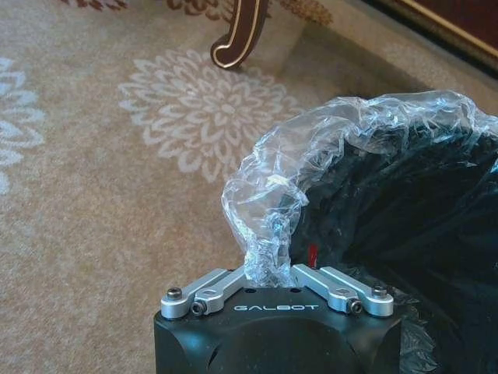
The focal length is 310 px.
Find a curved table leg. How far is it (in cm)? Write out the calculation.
Position in the image: (234, 46)
Endpoints: (230, 26), (256, 40)
Size in the image = √((256 - 230)² + (40 - 26)²) = 30 px
Actual size ≈ 6.8 cm
Depth = focal length × actual size / size in the image = 310 × 6.8 / 30 = 70.3 cm
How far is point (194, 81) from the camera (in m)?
0.716
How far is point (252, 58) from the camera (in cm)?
87.1
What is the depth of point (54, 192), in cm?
44.8
